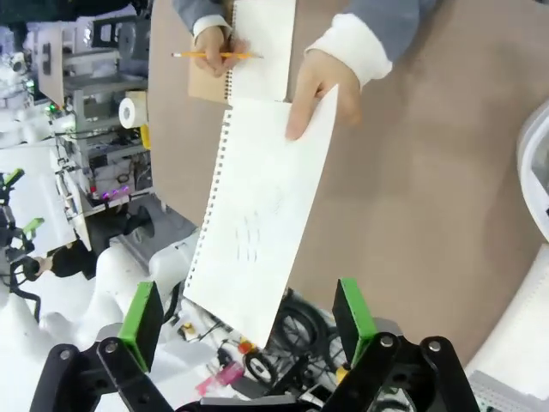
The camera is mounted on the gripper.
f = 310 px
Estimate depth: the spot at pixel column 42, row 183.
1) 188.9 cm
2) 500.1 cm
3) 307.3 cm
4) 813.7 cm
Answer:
1
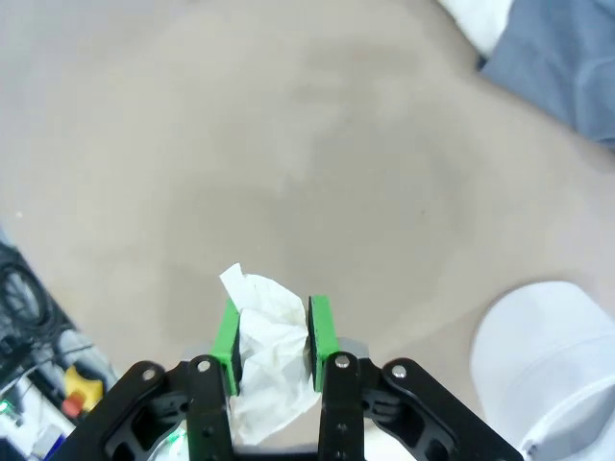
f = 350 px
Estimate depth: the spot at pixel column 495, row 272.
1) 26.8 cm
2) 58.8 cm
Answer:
1
